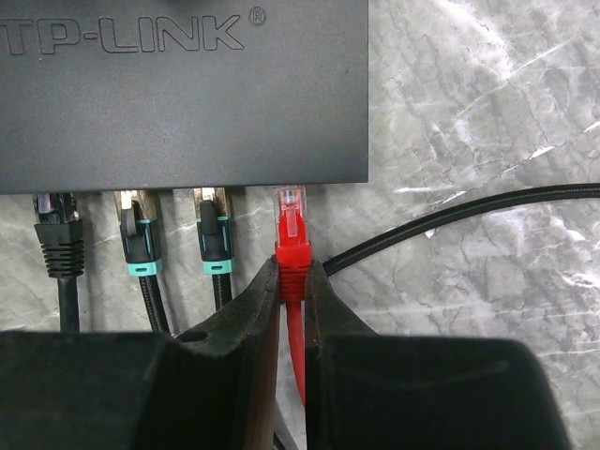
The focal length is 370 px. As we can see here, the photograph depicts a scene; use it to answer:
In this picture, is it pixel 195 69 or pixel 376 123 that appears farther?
pixel 376 123

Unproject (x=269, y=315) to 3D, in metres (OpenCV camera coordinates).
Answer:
(-0.009, 0.022, 0.088)

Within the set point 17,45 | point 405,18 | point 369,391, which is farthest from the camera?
point 405,18

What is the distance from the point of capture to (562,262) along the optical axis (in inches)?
6.40

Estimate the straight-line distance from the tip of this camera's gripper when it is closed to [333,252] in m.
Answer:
0.019

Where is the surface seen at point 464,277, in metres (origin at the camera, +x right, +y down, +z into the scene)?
(0.069, 0.024, 0.162)

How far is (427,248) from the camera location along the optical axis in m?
0.159

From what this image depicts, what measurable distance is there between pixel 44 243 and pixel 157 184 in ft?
0.173

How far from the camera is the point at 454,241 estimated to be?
0.159 metres

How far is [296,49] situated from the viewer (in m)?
0.120

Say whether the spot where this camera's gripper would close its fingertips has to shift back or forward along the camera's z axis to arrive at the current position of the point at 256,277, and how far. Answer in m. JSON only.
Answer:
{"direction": "back", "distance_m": 0.031}

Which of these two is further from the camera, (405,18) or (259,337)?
(405,18)

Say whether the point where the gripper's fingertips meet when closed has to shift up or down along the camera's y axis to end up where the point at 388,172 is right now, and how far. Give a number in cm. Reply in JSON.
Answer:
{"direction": "up", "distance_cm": 3.9}

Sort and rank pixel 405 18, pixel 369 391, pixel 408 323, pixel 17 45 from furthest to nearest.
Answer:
pixel 408 323 → pixel 405 18 → pixel 17 45 → pixel 369 391

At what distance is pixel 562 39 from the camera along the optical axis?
0.144 metres

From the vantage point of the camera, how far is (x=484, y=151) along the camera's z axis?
152 mm

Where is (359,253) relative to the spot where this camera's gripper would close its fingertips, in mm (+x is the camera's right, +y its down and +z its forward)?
(27, -6, 7)

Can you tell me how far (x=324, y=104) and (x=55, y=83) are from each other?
0.088 m

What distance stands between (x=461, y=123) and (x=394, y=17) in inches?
1.94

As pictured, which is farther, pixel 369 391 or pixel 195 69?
pixel 195 69

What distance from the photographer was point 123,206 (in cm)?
13.4

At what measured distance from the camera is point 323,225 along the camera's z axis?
155mm

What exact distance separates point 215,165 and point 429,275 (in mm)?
101

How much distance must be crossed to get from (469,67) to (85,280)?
18.1 centimetres

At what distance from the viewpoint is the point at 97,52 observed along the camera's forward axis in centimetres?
11.7

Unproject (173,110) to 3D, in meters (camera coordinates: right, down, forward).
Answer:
(-0.044, -0.037, 0.122)

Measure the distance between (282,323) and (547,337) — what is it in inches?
5.33
